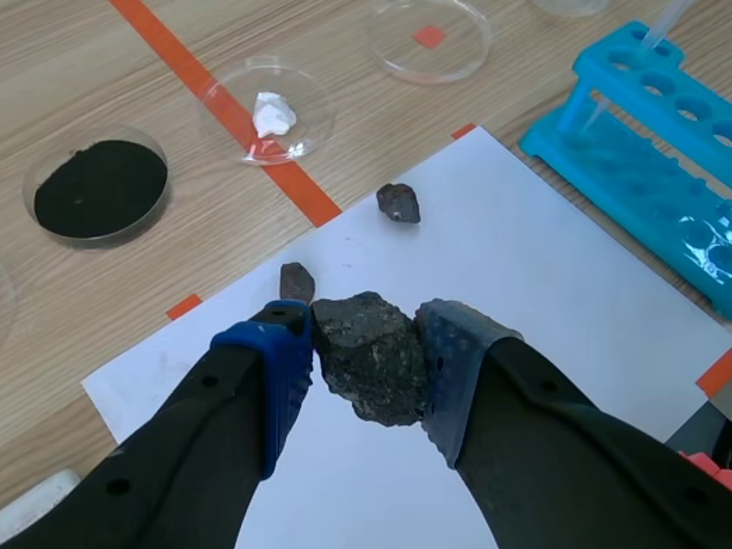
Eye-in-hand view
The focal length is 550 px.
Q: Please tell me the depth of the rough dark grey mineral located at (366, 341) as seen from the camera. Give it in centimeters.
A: 12.9 centimeters
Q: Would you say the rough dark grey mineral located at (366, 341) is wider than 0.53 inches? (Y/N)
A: Y
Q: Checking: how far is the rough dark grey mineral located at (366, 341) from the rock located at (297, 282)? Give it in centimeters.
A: 16.4 centimeters
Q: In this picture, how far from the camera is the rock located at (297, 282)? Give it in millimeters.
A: 289 millimeters
